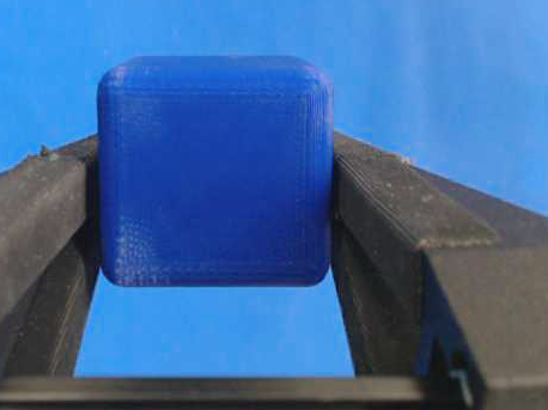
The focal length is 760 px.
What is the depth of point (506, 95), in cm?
35.4
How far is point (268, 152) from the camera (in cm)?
13.2
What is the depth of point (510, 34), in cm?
35.5
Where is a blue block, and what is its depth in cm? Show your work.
Position in the image: (214, 171)
Endpoints: (98, 170), (333, 170)
Size in pixels = 333 - 98 = 235 px
Real size ≈ 4.1 cm
Depth = focal length · real size / size in pixels = 760 · 4.1 / 235 = 13.3 cm
